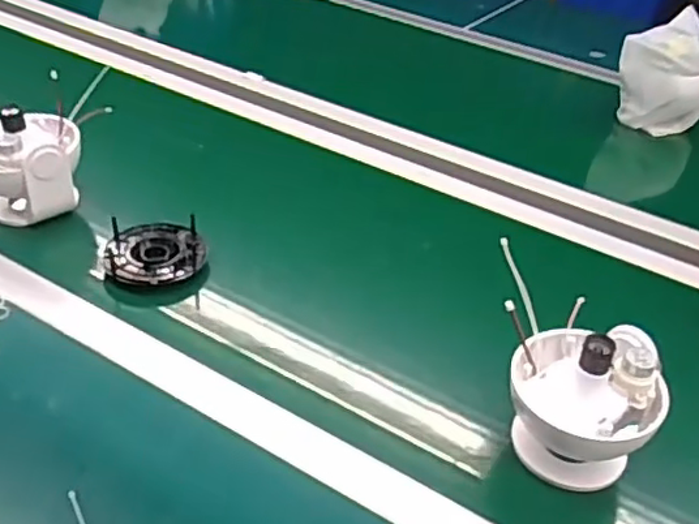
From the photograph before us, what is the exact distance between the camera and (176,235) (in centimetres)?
78.2

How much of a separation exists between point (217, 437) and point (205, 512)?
0.212 feet

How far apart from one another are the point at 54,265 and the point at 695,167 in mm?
1050

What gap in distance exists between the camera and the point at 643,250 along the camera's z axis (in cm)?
83.2

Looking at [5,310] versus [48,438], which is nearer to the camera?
[48,438]

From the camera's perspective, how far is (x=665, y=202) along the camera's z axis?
1357mm

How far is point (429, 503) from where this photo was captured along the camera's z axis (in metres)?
0.565

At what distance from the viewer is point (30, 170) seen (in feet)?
2.510

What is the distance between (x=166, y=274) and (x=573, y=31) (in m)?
1.831

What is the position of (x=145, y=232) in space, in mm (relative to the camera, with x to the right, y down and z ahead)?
(-207, -30, 783)

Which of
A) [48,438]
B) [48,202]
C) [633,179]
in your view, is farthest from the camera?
[633,179]

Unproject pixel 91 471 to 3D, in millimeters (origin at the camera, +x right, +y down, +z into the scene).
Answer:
(-190, 155, 571)

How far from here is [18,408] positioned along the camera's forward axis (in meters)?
0.612

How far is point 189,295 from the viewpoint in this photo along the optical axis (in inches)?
29.98

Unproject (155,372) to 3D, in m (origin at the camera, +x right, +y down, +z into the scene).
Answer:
(-0.162, 0.093, 0.646)

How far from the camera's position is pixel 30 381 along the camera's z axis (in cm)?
63.4

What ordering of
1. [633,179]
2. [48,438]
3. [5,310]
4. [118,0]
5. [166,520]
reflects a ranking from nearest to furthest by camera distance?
[166,520] < [48,438] < [5,310] < [633,179] < [118,0]

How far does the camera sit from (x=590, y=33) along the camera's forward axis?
2.226 metres

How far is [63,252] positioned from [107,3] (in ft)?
2.895

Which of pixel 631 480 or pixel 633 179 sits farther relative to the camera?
pixel 633 179

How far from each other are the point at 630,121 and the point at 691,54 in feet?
0.390

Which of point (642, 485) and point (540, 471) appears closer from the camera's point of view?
point (540, 471)

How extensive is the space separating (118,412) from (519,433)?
32.2 centimetres
